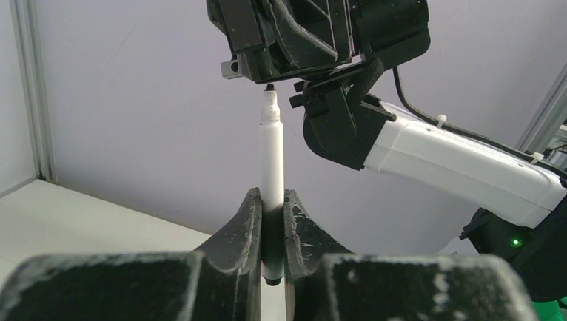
[INFO] est. distance the spot at pixel [64, 92] to the spot at pixel [547, 49] (m): 0.960
[INFO] 3D dist the spot at pixel [129, 296] to the spot at pixel [470, 177] (m): 0.316
[INFO] distance between the spot at pixel [434, 73] and the spot at pixel [199, 231] (m): 0.630
[INFO] deeper object, the spot at pixel [223, 139] vs the spot at pixel [547, 49]: spot at pixel [223, 139]
[INFO] farther from viewpoint the spot at pixel [64, 92] vs the spot at pixel [470, 177]: spot at pixel [64, 92]
[INFO] camera depth of the spot at pixel [129, 296] (m): 0.032
